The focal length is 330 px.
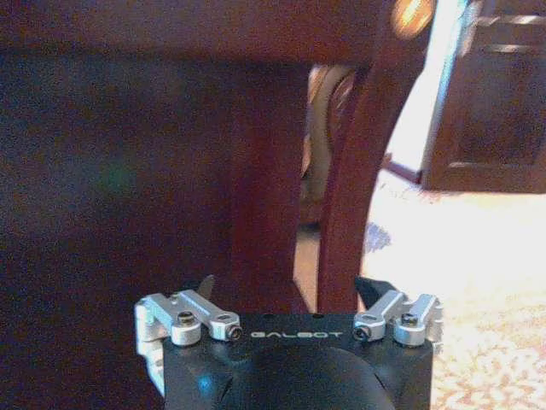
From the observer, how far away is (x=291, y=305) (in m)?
0.881
